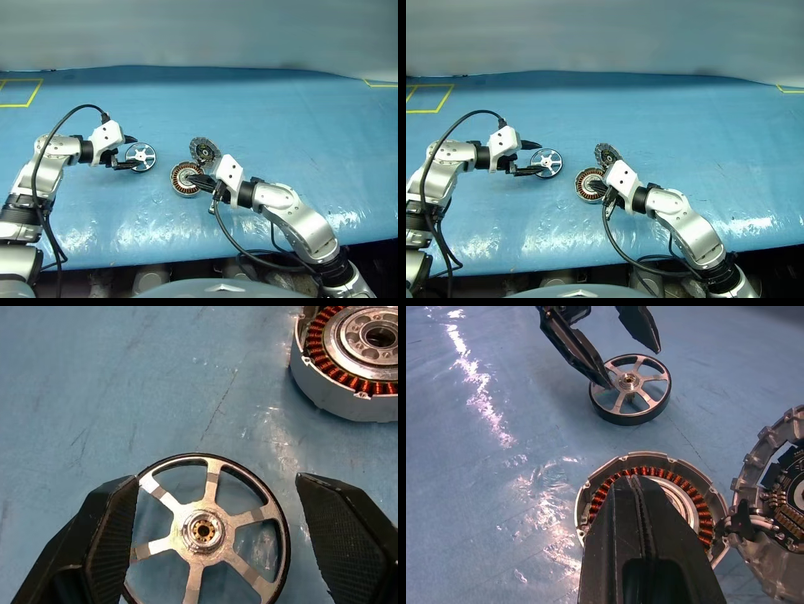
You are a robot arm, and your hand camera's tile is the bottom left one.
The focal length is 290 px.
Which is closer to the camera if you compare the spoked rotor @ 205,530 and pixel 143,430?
The spoked rotor @ 205,530 is nearer the lens.
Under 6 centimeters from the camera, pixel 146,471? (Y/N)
N
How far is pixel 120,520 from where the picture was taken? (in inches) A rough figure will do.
Close to 3 inches.
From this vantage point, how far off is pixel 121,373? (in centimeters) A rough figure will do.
Estimated at 21 centimeters.
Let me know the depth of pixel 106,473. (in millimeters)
Roughly 170 millimeters.
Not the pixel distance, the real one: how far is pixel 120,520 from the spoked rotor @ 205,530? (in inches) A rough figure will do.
About 2 inches.
